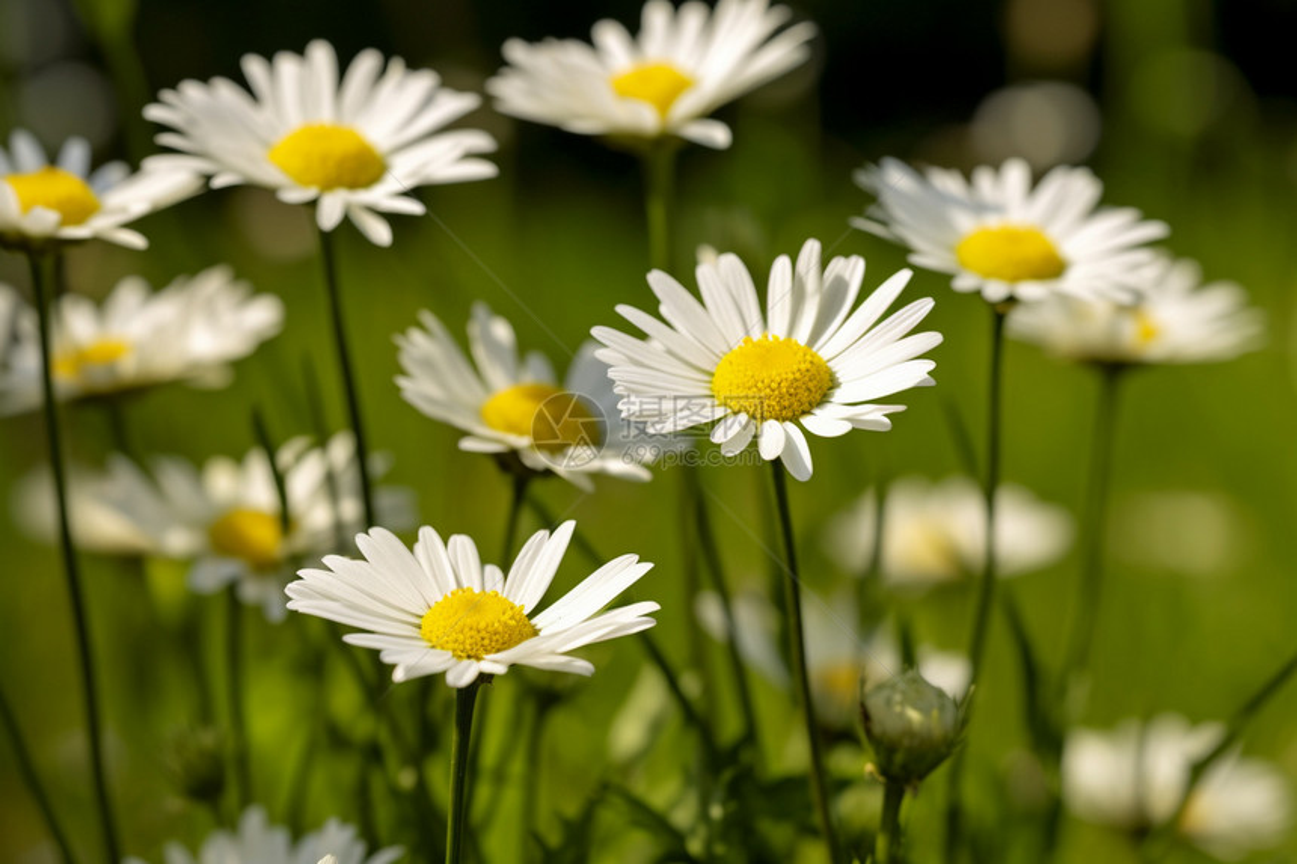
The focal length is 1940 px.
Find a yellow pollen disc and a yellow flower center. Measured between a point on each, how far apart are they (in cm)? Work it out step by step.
Yellow pollen disc: pixel (771, 379), depth ≈ 23.8 cm
Yellow flower center: pixel (543, 416), depth ≈ 26.5 cm
Gap across the image ≈ 3.0 cm
Depth gap = 26.5 − 23.8 = 2.7 cm
Total distance = √(gap across the image² + depth gap²) = √(3.0² + 2.7²) = 4.0 cm
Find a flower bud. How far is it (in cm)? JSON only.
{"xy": [910, 727], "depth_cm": 22.7}
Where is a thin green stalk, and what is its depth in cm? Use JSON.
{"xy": [987, 573], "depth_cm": 26.9}
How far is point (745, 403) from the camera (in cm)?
23.8
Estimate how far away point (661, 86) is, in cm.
30.0
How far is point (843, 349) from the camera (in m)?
0.247
